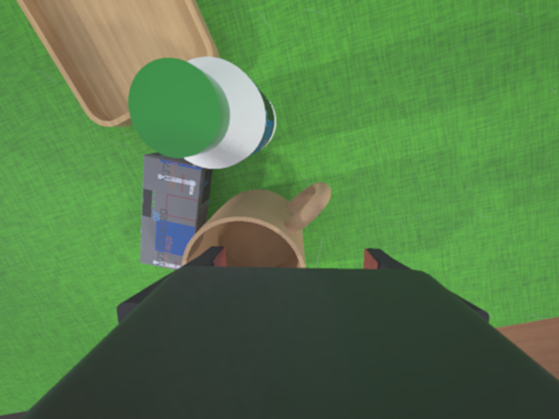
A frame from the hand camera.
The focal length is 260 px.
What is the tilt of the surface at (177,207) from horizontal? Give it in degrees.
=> 0 degrees.
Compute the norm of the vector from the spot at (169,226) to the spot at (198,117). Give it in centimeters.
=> 13.7 cm.
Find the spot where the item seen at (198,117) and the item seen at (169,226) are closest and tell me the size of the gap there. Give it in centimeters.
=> 1.7 cm.
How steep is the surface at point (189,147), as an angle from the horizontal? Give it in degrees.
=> 0 degrees.
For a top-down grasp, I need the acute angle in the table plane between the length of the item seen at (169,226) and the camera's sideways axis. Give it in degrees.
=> 79 degrees.
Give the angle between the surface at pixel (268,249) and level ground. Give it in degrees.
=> 0 degrees.
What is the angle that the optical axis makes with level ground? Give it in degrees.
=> 72 degrees.
